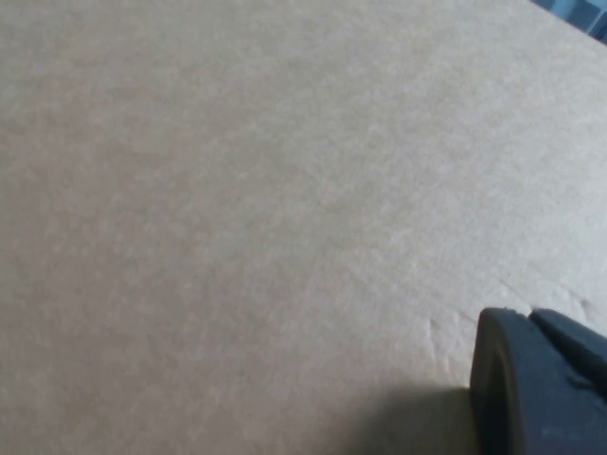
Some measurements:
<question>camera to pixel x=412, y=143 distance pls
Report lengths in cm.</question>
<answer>17.1 centimeters</answer>
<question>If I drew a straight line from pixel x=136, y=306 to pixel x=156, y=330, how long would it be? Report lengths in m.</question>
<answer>0.007 meters</answer>
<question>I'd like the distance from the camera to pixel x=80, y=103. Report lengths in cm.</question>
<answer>15.0 centimeters</answer>
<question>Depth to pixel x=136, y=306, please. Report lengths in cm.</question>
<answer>11.9 centimeters</answer>
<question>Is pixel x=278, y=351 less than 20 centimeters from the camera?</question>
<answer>yes</answer>
